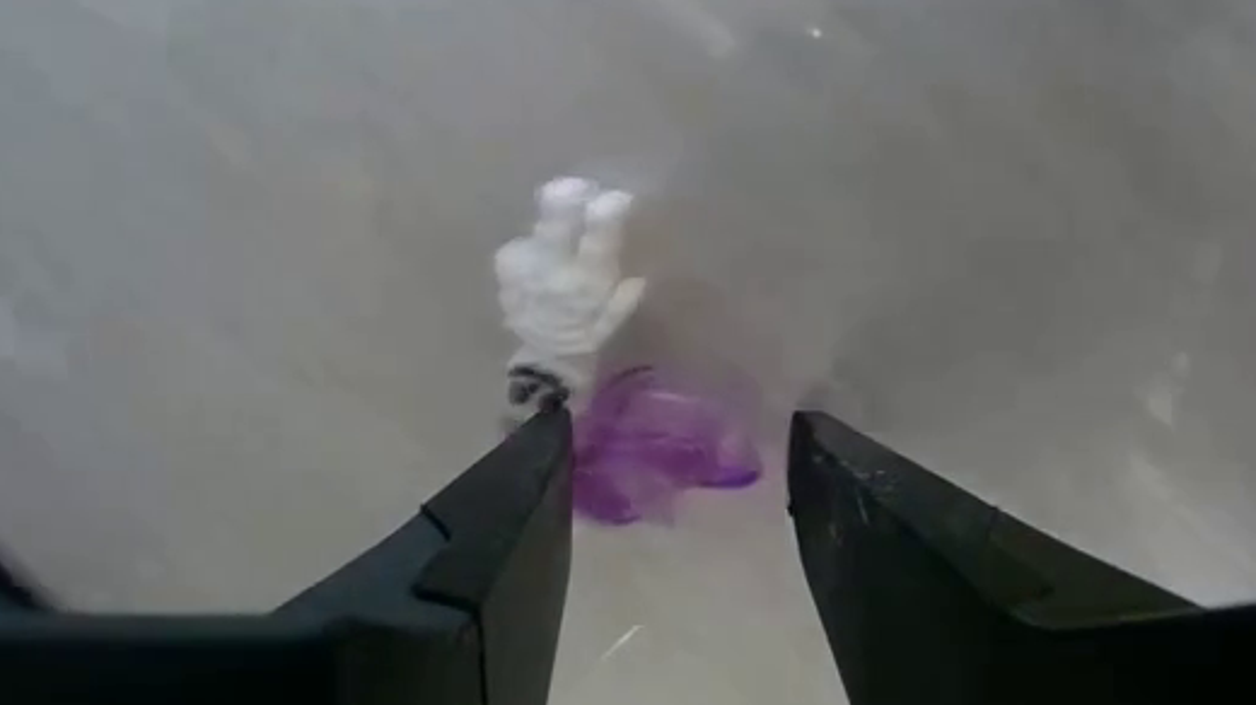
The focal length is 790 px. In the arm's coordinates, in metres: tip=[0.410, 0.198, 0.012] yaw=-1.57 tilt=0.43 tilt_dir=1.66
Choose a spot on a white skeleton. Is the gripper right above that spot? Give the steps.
White skeleton: at (568, 298)
Spot straight below the gripper: (709, 444)
Offset right in the image ≈ -0.017 m
Offset up in the image ≈ 0.023 m
Image right, in the arm's axes = (cos(yaw), sin(yaw)) = (cos(-1.57), sin(-1.57)) = (0.001, -1.000)
Image up, in the arm's axes = (-sin(yaw), cos(yaw)) = (1.000, 0.001)
Move = offset right × image right + offset up × image up = -0.017 × (0.001, -1.000) + 0.023 × (1.000, 0.001) = (0.023, 0.017) m
New position = tip + move = (0.410, 0.198) + (0.023, 0.017) = (0.433, 0.215) m
Distance to move = √(0.023² + 0.017²) = 0.029 m
Lined up (within 0.02 m)? 0.029 ≥ 0.02, so no
